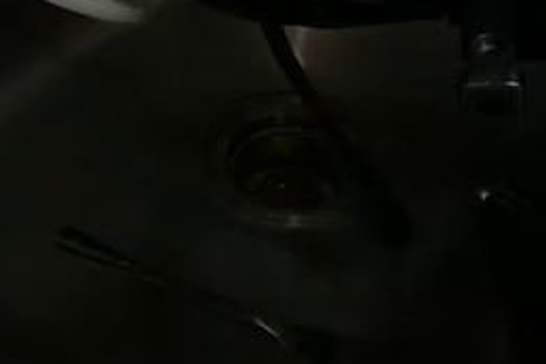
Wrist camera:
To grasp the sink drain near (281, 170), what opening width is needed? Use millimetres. roughly 70 mm
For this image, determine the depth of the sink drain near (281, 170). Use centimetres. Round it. Roughly 49 cm.
